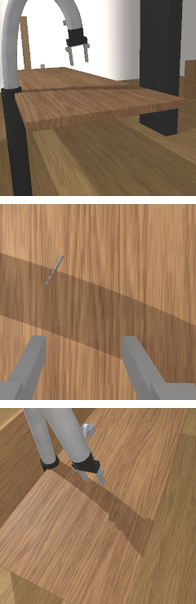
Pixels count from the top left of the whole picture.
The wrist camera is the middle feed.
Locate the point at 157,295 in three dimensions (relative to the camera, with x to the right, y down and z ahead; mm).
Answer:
(86, -10, 317)

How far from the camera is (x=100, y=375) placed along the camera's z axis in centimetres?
29.8

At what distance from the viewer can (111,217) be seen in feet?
0.980

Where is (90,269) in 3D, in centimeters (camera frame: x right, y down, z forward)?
(-1.1, -4.5, 29.2)

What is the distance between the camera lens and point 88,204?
0.953 feet

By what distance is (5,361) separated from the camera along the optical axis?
266mm

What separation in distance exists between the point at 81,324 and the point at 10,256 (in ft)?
0.434

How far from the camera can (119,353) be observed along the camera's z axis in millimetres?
304

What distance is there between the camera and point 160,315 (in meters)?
0.319

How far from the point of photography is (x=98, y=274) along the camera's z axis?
29.5 centimetres

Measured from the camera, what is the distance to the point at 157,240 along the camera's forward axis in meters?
0.316

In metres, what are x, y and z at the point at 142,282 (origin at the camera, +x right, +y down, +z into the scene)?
(0.063, -0.029, 0.311)

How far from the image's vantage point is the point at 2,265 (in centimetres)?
26.3
